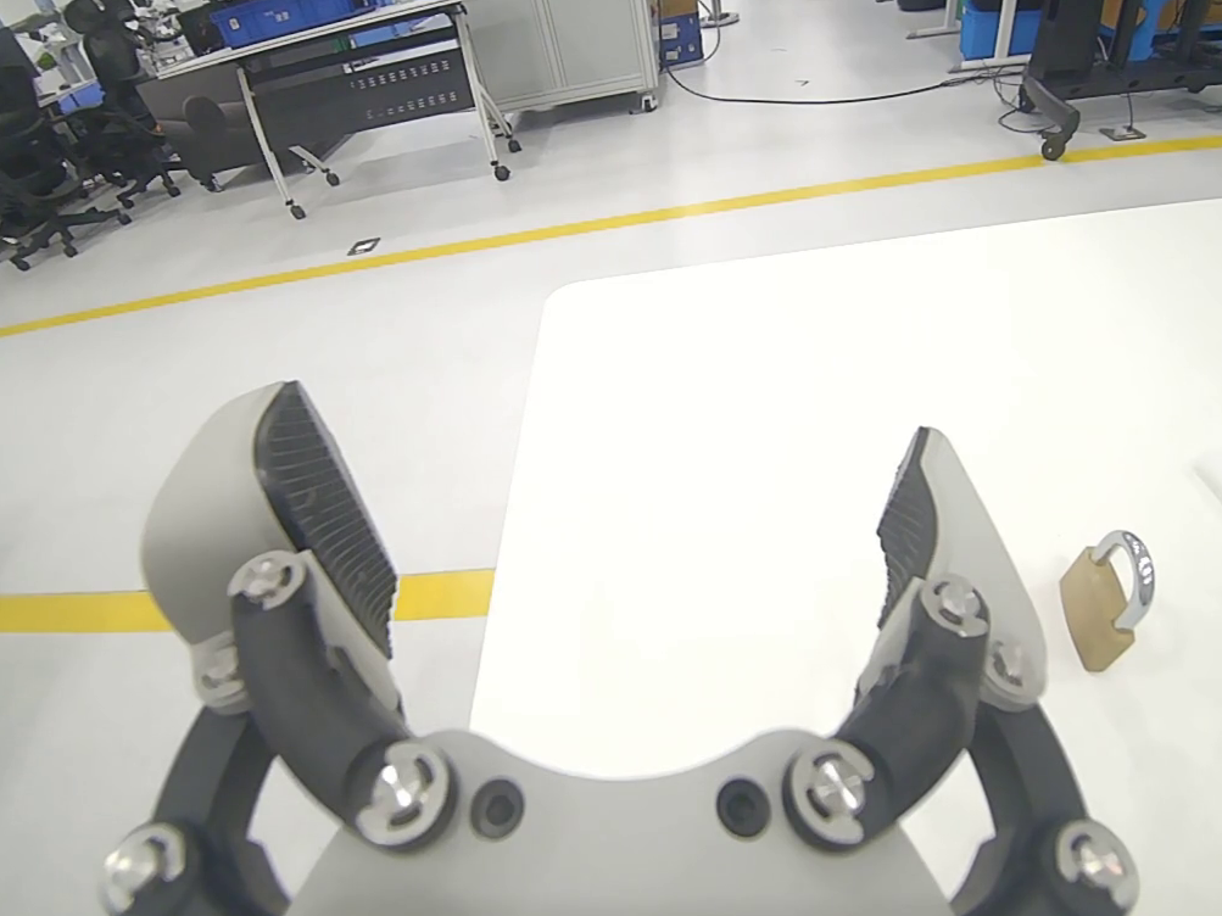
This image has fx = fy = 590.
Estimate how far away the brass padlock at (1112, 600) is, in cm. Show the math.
Actual size ≈ 4.2 cm
Opposite edges: (1093, 548), (1129, 646)
Size in pixels = √((1129 - 1093)² + (646 - 548)²) = 104 px
Distance from the camera = focal length × actual size / size in pixels = 590 × 4.2 / 104 = 23.8 cm
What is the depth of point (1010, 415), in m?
0.348
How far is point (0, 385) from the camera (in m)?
2.101
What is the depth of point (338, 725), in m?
0.066
